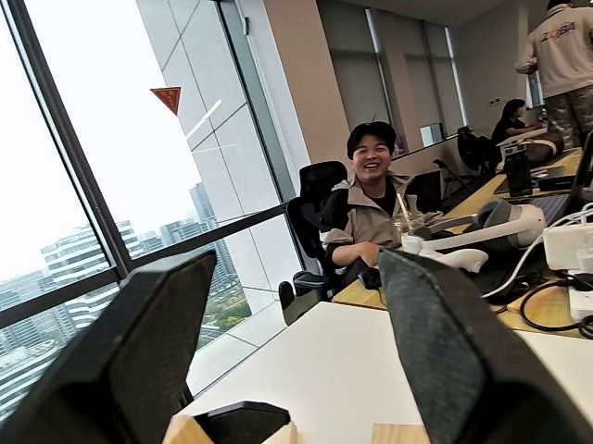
Please compare point [258, 37] and point [457, 286] and say which is nearer to the camera.
point [457, 286]
Distance between point [340, 347] and point [195, 302] please
approximately 0.507 meters
quick q: point [321, 384] under 1.1 meters from the cam? Write 1 for yes and 0 for no.
1
Find the distance between point [195, 302] and the camera.
approximately 0.084 meters
how much further back is point [340, 347] compared to point [143, 376]
approximately 0.477 meters
I'd like the distance from the camera to point [359, 387].
approximately 0.429 meters
